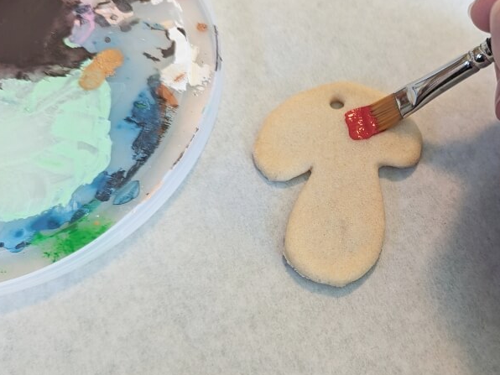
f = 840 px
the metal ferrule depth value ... 28 cm.
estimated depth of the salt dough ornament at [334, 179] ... 29 cm.
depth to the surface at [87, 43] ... 30 cm.
